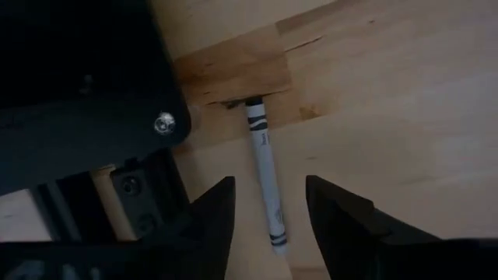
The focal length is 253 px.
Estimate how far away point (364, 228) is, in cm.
6.1
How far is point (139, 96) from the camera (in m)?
0.102
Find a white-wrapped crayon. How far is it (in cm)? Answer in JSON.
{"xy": [264, 175], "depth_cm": 12.9}
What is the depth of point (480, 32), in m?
0.102
